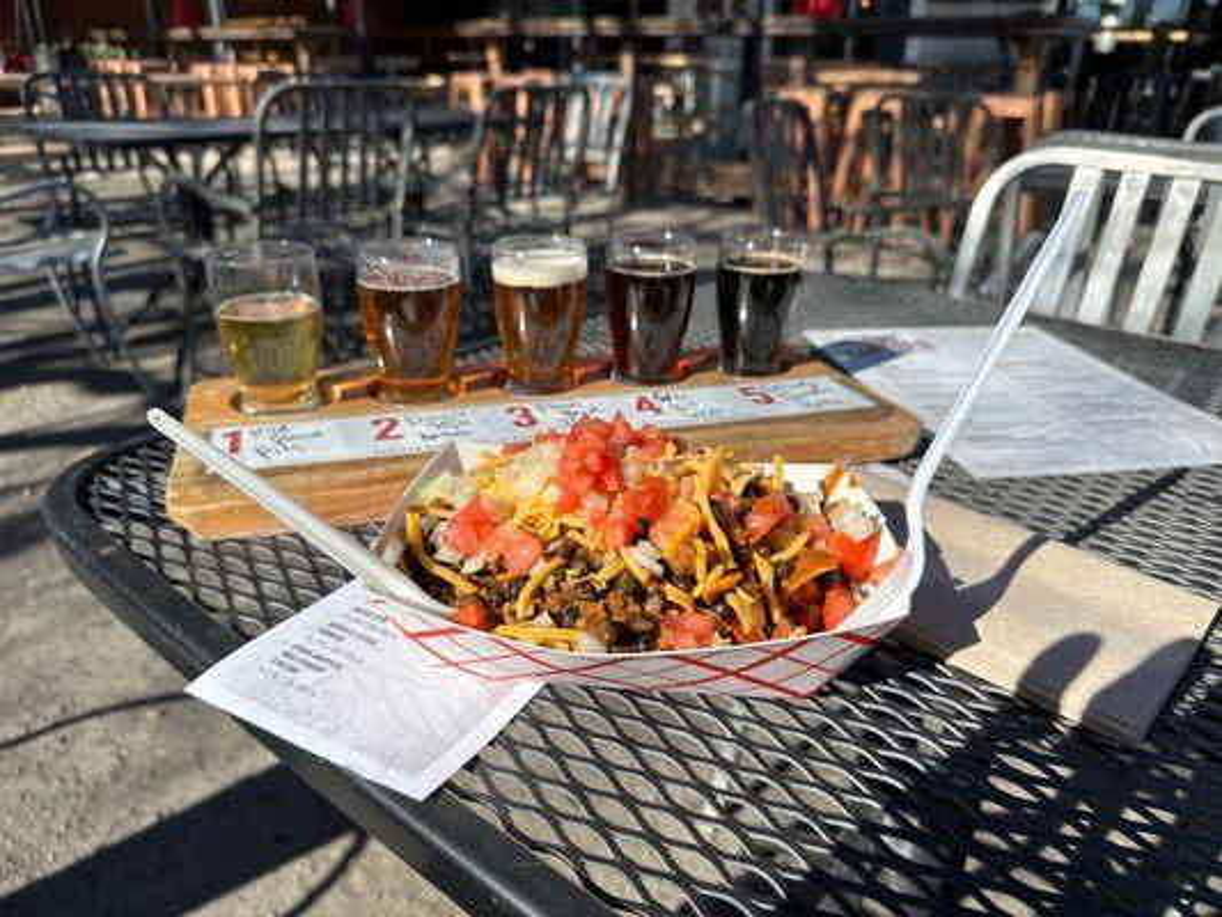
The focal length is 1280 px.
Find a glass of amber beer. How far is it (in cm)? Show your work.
Position in the image: (269, 322)
Edges: (255, 244), (285, 411)
Span in the image = sqrt((285 - 255)**2 + (411 - 244)**2) = 170 px
Physical span ~ 8.9 cm
Depth = focal length * physical span / span in the image = 1280 * 8.9 / 170 = 67.0 cm
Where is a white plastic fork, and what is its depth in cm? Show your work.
Position in the image: (957, 420)
Edges: (856, 626), (1076, 191)
Span in the image = sqrt((1076 - 856)**2 + (626 - 191)**2) = 487 px
Physical span ~ 17.5 cm
Depth = focal length * physical span / span in the image = 1280 * 17.5 / 487 = 46.0 cm
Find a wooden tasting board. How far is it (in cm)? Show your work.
Position in the image: (393, 473)
Edges: (173, 480), (915, 418)
Span in the image = sqrt((915 - 173)**2 + (480 - 418)**2) = 745 px
Physical span ~ 35.0 cm
Depth = focal length * physical span / span in the image = 1280 * 35.0 / 745 = 60.1 cm
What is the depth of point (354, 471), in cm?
60.4
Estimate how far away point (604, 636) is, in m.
0.446
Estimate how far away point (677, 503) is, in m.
0.476
